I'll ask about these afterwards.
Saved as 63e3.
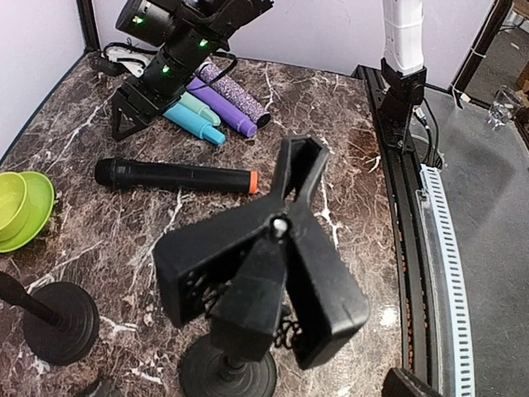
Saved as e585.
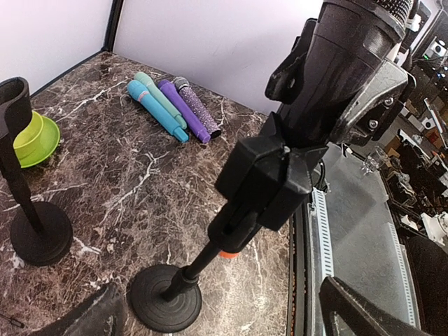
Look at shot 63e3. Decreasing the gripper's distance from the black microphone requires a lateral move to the left.
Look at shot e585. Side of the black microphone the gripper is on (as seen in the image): left
